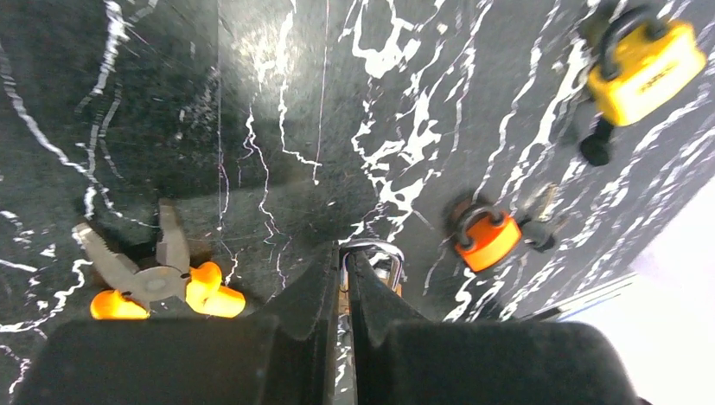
Along the optical axis, the spot at pixel (380, 214) is offset behind the spot at pixel (105, 294) by 0.060 m.
The yellow padlock at (647, 67) appears at a camera distance of 0.198 m.
The spot at pixel (150, 288) appears at a camera distance of 0.151 m.
The range from the camera to the spot at pixel (116, 314) is 0.149 m.
